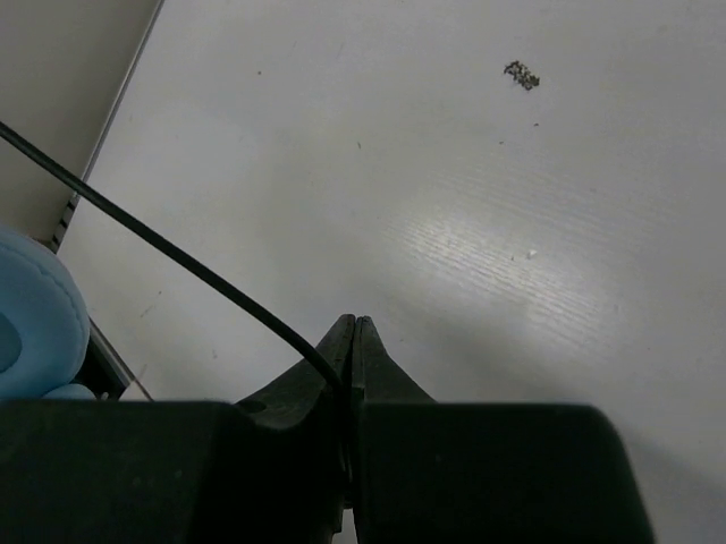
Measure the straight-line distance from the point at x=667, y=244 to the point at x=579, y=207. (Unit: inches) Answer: about 1.9 in
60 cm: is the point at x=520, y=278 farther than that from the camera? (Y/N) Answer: N
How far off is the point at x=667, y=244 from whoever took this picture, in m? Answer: about 0.230 m
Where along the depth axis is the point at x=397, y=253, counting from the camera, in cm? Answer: about 31.9 cm
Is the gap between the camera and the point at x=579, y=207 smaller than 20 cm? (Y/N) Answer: N
